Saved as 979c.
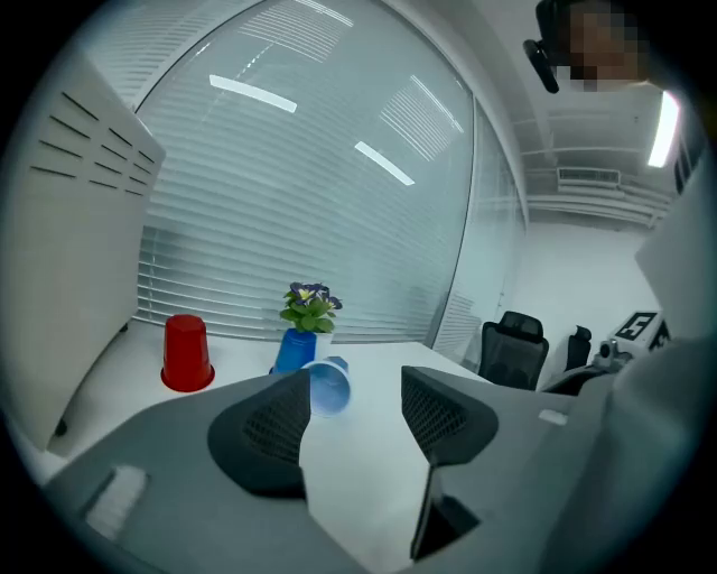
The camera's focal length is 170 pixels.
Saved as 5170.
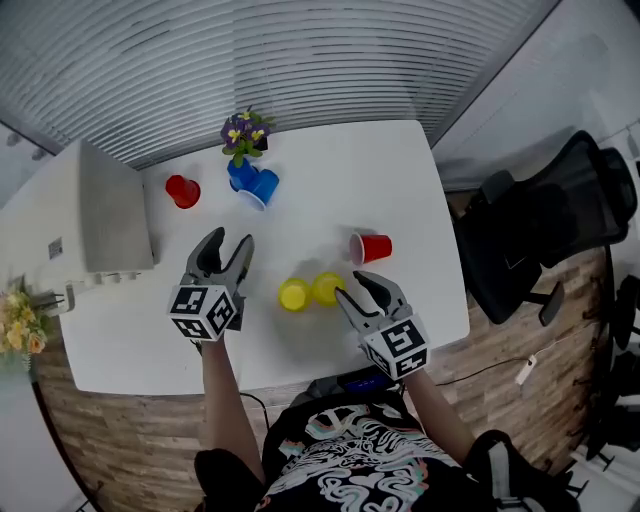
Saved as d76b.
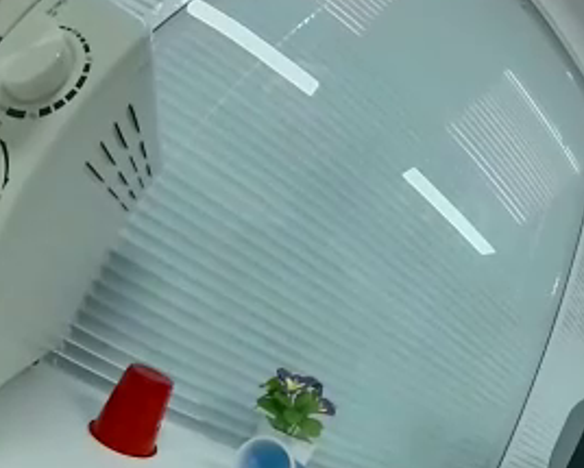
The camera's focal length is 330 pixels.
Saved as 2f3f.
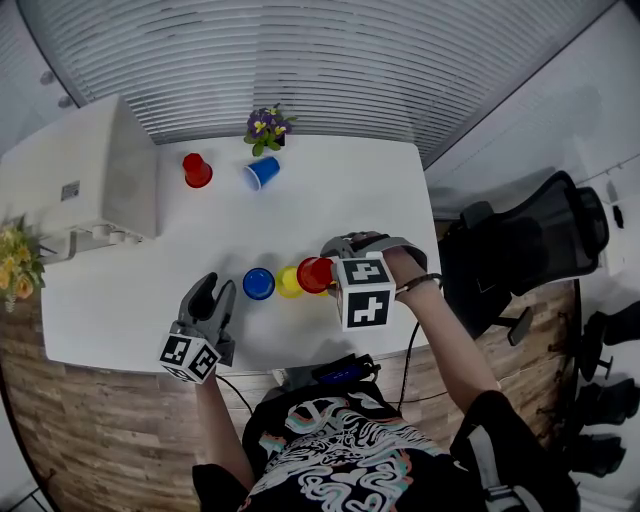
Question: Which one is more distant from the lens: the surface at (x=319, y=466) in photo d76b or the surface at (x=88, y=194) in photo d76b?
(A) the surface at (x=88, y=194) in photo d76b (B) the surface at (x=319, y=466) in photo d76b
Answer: B

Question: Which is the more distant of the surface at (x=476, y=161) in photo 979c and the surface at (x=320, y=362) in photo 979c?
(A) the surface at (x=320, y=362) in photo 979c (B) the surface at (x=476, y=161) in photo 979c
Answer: B

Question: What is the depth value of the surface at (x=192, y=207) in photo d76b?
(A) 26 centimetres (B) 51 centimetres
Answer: B

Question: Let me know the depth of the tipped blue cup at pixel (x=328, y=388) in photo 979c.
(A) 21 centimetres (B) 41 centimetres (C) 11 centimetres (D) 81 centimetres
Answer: A

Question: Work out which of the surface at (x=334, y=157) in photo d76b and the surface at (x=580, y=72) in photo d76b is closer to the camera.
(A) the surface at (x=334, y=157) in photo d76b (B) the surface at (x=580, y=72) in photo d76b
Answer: A

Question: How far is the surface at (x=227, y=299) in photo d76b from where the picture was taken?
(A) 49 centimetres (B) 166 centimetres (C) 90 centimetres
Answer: A

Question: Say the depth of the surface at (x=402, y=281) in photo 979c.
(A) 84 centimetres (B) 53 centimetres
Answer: B

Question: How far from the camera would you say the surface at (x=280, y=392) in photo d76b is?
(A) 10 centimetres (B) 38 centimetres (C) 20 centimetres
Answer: B

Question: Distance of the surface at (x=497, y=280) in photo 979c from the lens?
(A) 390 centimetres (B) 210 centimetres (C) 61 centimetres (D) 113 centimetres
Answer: D

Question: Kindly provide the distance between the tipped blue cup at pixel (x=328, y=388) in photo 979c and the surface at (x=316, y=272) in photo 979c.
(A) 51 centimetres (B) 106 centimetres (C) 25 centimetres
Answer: C

